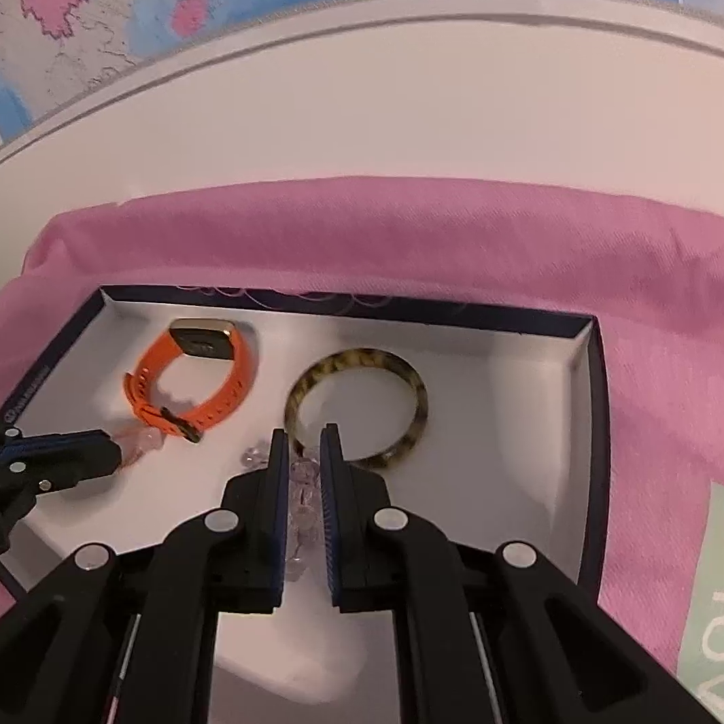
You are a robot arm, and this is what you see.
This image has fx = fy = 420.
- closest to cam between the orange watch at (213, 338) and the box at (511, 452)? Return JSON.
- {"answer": "box"}
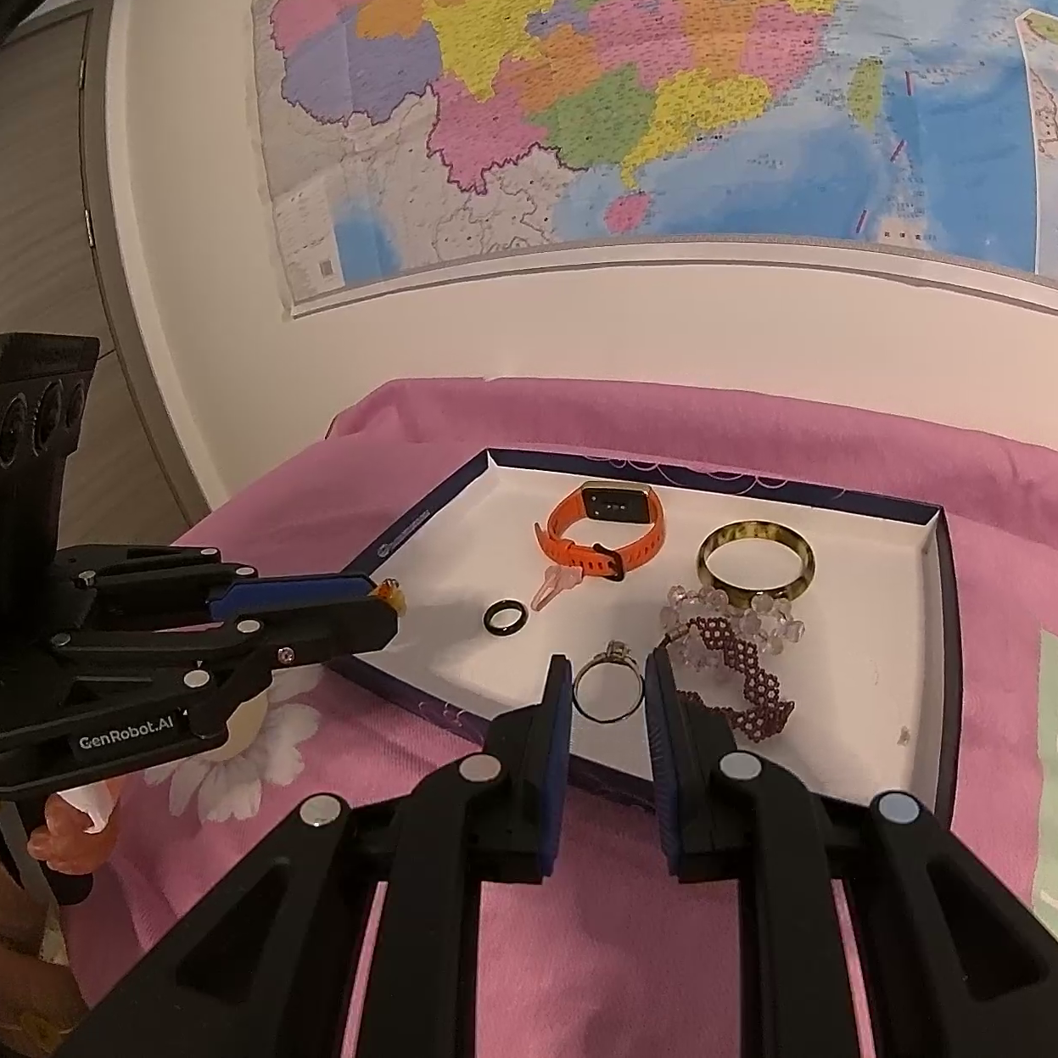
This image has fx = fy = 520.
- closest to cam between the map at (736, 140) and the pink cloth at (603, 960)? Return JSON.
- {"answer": "pink cloth"}
